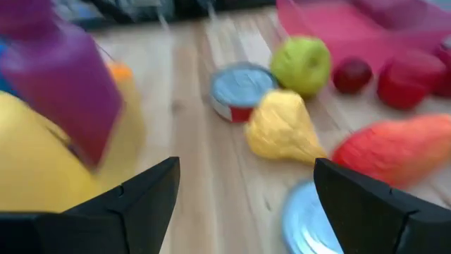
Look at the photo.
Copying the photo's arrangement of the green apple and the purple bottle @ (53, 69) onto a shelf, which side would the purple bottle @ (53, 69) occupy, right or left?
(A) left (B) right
A
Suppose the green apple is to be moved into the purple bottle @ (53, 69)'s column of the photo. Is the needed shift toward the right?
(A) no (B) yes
A
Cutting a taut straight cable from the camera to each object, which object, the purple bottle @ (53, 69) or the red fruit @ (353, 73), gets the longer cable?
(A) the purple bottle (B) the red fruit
B
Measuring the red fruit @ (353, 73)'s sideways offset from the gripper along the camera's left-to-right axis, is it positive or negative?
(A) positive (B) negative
A
